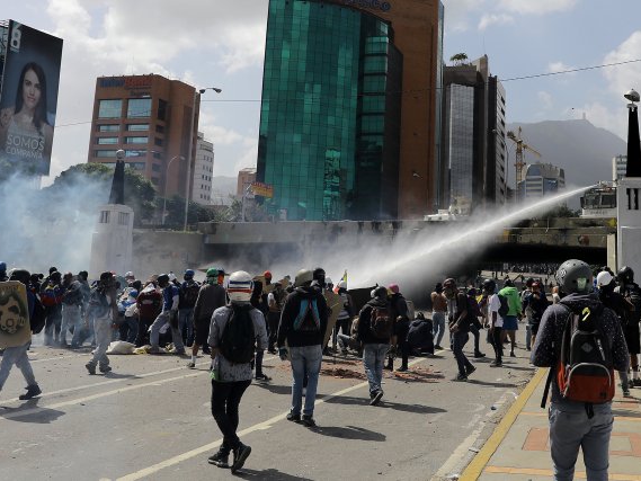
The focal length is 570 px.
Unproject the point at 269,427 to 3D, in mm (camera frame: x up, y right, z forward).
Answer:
(-2227, -603, 6737)

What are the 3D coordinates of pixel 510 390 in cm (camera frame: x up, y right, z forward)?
(-250, 318, 941)

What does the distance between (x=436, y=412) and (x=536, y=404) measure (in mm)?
1411

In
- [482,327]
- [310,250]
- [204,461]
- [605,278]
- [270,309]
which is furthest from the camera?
[310,250]

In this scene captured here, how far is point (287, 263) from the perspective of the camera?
5023 cm

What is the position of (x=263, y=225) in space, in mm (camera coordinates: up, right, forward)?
(1297, -5098, 50245)

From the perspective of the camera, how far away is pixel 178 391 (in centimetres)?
854

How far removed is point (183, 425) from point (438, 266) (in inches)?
1407

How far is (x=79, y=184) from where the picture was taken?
71279 millimetres

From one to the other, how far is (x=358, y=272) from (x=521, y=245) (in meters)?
11.1

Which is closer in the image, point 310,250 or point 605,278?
point 605,278

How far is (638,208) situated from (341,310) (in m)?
8.33

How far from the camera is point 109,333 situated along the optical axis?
33.1 ft

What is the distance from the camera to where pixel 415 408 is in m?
7.99

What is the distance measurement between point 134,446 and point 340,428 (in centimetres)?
238

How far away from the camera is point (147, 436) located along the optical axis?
611 centimetres

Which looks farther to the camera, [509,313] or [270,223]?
[270,223]

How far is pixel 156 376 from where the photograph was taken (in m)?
9.74

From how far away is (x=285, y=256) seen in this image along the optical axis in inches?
2011

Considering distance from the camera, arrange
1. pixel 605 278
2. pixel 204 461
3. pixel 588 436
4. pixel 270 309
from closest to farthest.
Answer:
pixel 588 436 → pixel 204 461 → pixel 605 278 → pixel 270 309

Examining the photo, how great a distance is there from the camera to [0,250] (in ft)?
126

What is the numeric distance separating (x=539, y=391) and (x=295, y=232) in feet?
132

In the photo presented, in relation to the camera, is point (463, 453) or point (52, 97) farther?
point (52, 97)
